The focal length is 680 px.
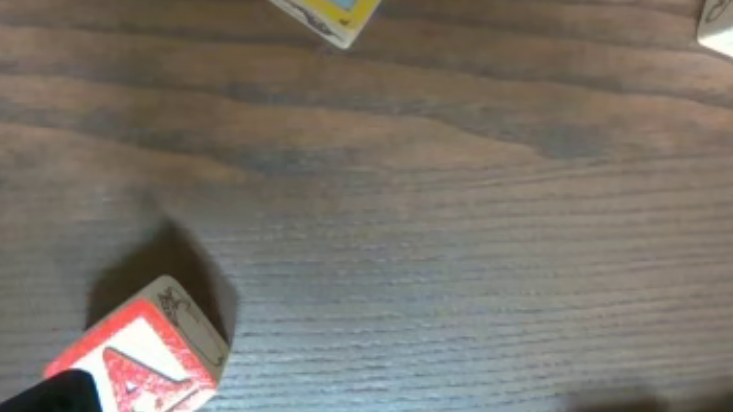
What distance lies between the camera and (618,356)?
0.694 ft

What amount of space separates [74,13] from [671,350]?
0.671 feet

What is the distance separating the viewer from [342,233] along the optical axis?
20.1 centimetres

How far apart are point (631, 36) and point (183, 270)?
151 millimetres

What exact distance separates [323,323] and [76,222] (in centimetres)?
7.4

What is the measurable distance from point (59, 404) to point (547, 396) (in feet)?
0.512

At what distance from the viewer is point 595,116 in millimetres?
204

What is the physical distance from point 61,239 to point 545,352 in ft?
0.473

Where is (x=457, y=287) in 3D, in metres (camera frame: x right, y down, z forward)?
(0.028, 0.024, 0.205)

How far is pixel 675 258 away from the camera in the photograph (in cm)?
21.0

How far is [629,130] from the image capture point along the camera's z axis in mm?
206

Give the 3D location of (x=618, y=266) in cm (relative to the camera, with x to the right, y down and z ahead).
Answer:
(8.0, 1.9, 20.9)

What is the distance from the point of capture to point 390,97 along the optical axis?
0.199 m

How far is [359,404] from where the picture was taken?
206mm

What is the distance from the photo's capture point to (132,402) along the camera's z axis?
16.9cm

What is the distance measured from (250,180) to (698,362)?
153mm

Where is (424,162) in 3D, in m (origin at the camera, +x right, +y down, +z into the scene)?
(0.017, -0.013, 0.201)

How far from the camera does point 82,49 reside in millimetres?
191
